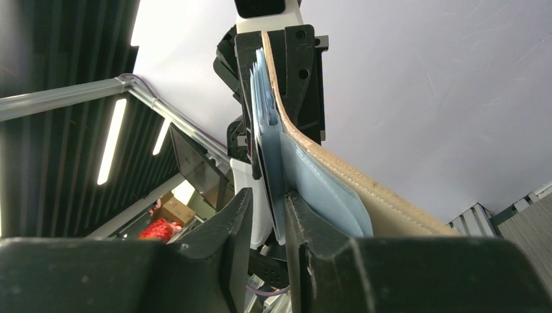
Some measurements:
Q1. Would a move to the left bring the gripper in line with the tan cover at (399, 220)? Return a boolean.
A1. False

